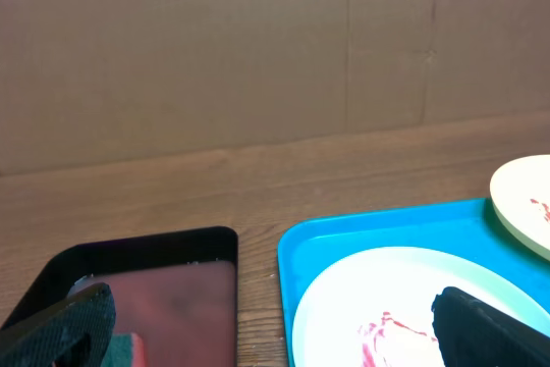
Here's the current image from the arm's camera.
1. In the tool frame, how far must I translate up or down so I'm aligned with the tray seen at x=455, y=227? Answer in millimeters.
Down: 128 millimeters
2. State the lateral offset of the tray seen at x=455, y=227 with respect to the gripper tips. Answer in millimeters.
Right: 197 millimeters
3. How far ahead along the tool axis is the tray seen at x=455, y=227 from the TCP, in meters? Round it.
0.23 meters
